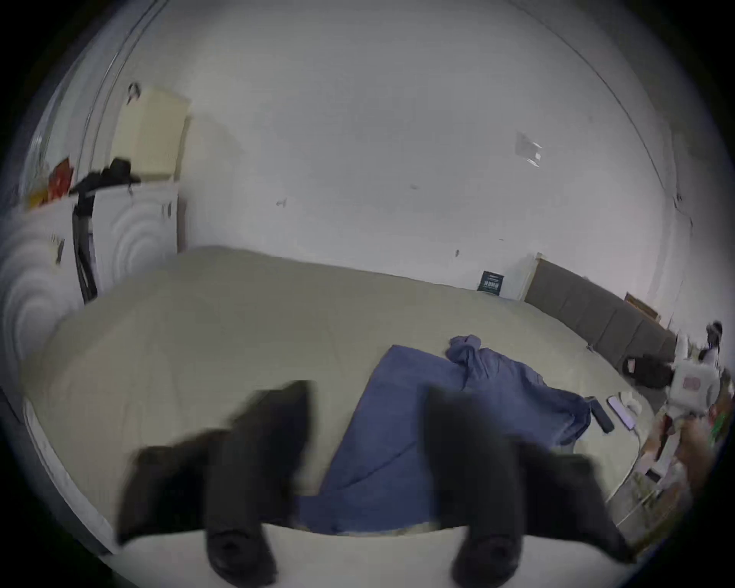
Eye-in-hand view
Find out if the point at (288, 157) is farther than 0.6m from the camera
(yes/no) yes
